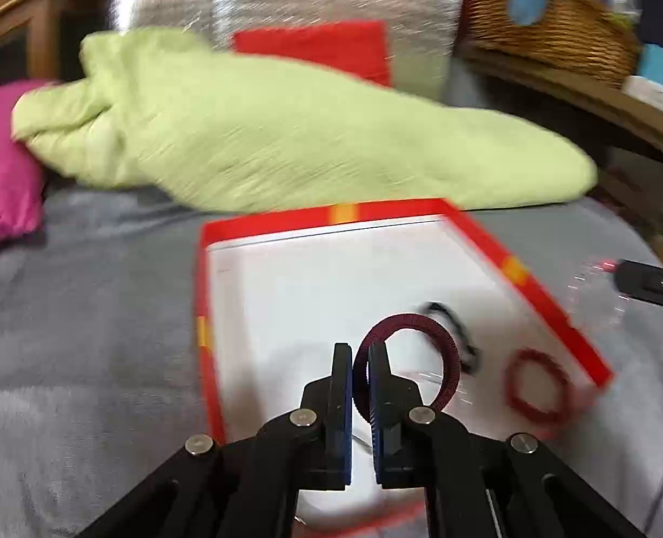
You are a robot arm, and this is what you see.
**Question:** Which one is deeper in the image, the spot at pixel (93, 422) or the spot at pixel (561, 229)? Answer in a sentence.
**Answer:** Comparing the spot at pixel (561, 229) with the spot at pixel (93, 422), the object at greater depth is the spot at pixel (561, 229).

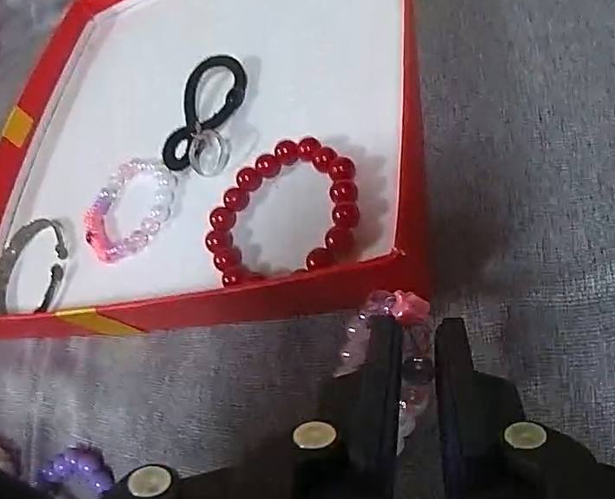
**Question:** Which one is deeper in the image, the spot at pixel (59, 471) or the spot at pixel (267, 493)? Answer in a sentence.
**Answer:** Comparing the spot at pixel (267, 493) with the spot at pixel (59, 471), the object at greater depth is the spot at pixel (59, 471).

